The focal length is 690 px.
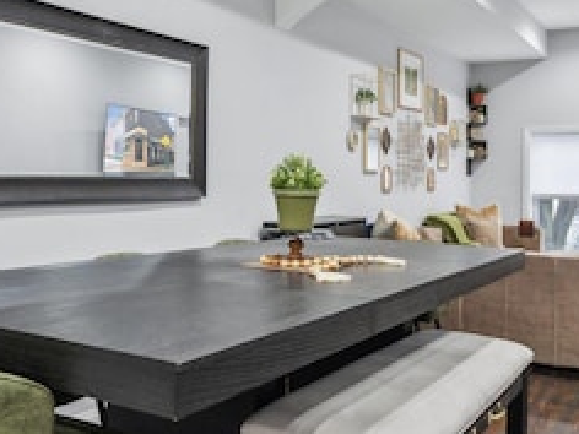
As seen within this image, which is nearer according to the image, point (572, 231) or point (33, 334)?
point (33, 334)

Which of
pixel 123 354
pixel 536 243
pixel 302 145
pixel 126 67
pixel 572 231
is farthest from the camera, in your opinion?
pixel 572 231

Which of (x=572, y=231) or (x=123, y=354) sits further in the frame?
(x=572, y=231)

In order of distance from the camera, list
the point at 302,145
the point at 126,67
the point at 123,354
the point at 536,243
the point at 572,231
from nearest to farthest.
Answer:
the point at 123,354, the point at 126,67, the point at 302,145, the point at 536,243, the point at 572,231

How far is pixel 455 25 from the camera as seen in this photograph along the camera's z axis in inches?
248

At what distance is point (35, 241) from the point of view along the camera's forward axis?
2.83m

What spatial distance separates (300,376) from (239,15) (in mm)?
2676

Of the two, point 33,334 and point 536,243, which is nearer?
point 33,334

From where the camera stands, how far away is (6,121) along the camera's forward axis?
268cm

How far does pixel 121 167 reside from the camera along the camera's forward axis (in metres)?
3.24

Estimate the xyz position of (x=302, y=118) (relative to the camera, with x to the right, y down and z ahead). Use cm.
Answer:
(8, -69, 479)

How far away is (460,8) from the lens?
5712 mm

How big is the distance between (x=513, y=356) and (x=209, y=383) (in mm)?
1416

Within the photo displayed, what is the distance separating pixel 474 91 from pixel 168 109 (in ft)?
18.5

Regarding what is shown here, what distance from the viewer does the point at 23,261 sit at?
110 inches

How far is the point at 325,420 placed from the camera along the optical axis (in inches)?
61.1

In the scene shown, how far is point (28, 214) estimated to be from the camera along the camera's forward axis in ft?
9.18

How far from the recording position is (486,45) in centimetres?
722

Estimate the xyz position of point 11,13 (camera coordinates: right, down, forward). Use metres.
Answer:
(-1.10, -0.80, 2.62)

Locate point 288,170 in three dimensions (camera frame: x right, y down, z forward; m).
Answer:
(-0.01, -0.15, 2.24)

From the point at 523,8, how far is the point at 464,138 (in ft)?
5.88

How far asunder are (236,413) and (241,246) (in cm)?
126

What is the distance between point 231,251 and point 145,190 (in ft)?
3.05
